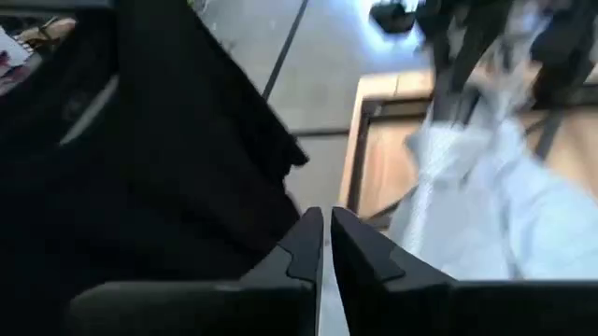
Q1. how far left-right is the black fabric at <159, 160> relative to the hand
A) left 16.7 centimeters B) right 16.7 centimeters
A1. A) left 16.7 centimeters

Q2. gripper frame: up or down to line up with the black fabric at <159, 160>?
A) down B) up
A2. A) down

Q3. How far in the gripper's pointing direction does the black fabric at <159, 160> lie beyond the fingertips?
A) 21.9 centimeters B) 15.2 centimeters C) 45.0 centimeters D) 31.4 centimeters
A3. A) 21.9 centimeters

